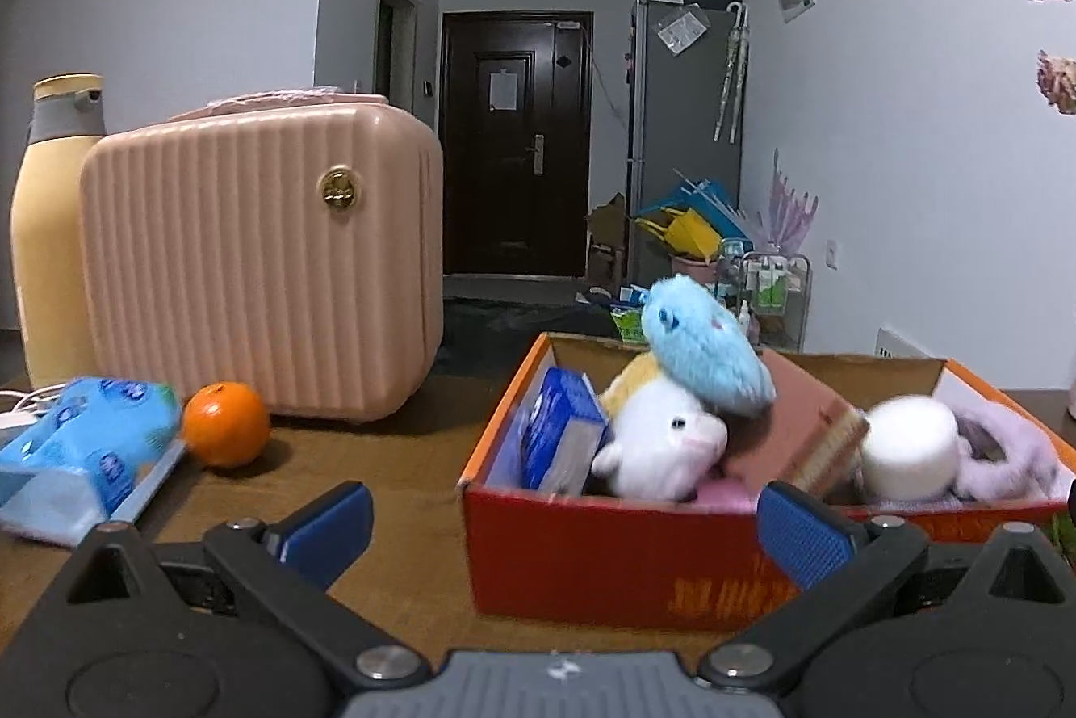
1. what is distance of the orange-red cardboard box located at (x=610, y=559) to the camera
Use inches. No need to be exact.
The depth is 9 in.
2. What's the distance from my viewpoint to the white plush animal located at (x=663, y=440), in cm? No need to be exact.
Estimated at 27 cm.
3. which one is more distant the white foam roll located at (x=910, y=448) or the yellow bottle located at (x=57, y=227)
Looks like the yellow bottle.
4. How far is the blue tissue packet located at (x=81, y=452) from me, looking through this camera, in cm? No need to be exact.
It's roughly 25 cm from the lens.
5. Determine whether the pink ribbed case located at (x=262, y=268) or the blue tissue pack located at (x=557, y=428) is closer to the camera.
The blue tissue pack is closer.
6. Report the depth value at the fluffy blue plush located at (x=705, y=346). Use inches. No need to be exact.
It's about 11 in away.
